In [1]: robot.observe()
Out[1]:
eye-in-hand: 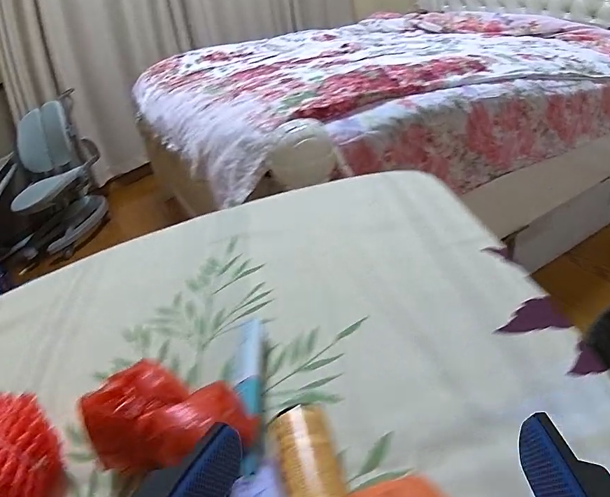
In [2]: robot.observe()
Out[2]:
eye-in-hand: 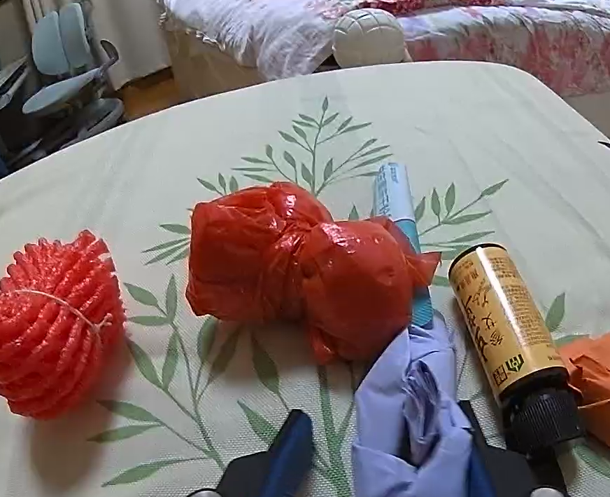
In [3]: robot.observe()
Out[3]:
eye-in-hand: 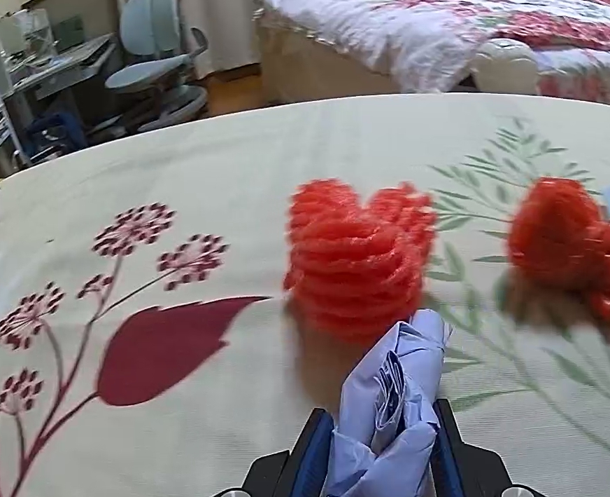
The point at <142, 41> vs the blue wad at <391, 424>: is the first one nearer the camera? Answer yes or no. no
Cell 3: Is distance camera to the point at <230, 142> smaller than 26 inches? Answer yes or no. yes
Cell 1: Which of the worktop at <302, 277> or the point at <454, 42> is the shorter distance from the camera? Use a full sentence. Between the worktop at <302, 277> and the point at <454, 42>, the one that comes first in depth is the worktop at <302, 277>.
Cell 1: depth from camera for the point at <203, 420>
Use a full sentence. The estimated depth of the point at <203, 420> from the camera is 6 inches.
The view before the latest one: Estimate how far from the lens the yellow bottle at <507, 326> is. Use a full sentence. Looking through the camera, the yellow bottle at <507, 326> is about 4 inches away.
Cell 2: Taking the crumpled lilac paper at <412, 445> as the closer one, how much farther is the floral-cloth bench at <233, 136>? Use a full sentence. Depth-wise, the floral-cloth bench at <233, 136> exceeds the crumpled lilac paper at <412, 445> by 7 inches.
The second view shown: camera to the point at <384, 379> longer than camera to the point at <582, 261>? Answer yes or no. no
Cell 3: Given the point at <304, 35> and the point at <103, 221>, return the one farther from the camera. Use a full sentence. Between the point at <304, 35> and the point at <103, 221>, the more distant from the lens is the point at <304, 35>.
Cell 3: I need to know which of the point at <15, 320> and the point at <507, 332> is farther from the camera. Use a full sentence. Of the two, the point at <15, 320> and the point at <507, 332>, the farther is the point at <15, 320>.
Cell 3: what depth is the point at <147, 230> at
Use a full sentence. From where the picture was taken, the point at <147, 230> is about 10 inches away.
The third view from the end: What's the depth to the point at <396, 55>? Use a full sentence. From where the picture was taken, the point at <396, 55> is about 39 inches away.
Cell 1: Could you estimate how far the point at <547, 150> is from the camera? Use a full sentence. Along the camera's viewing axis, the point at <547, 150> is 35 inches out.
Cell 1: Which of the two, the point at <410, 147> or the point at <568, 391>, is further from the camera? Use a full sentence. From the camera's viewpoint, the farther of the point at <410, 147> and the point at <568, 391> is the point at <410, 147>.
